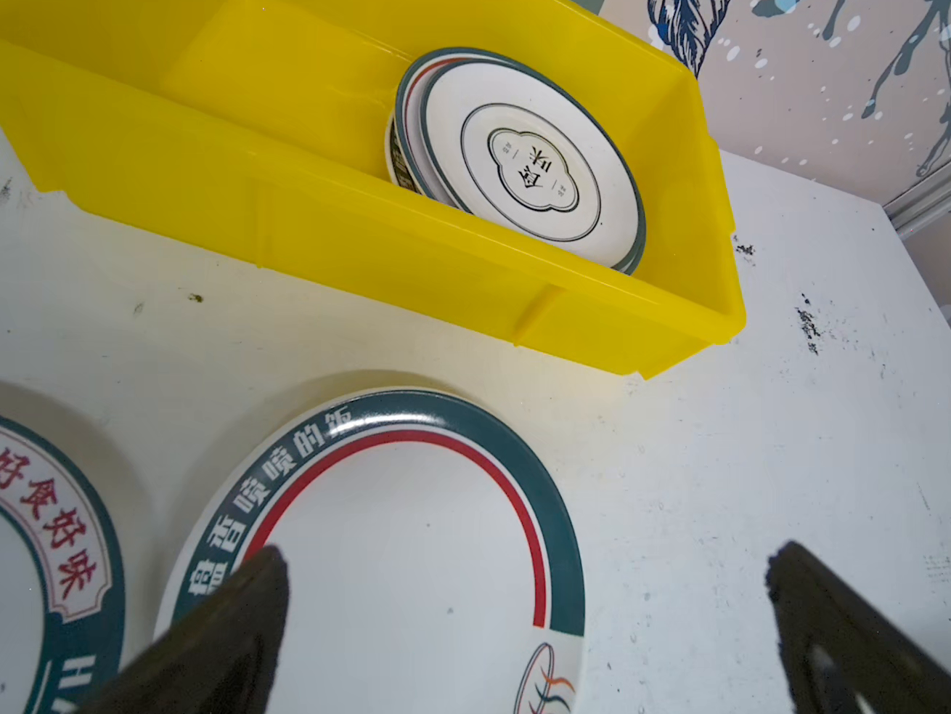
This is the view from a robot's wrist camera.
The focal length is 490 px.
Input: Compute the left/right, up/down and forward/back components of the move to the yellow plastic bin at (150, 149), in the hand frame. [centimeters]
Output: Left by 15.3 centimeters, up by 4.5 centimeters, forward by 14.5 centimeters.
